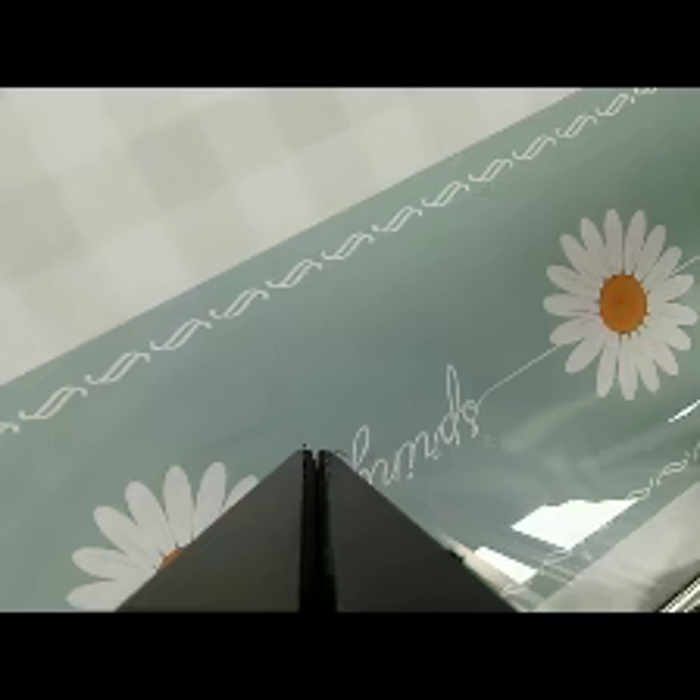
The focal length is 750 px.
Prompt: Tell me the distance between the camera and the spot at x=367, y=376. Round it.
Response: 41 centimeters

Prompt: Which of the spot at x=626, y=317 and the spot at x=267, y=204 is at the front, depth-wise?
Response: The spot at x=267, y=204

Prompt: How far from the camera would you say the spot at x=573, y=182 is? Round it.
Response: 46 centimeters

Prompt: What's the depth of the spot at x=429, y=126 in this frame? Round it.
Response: 43 centimeters

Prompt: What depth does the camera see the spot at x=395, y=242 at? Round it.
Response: 42 centimeters

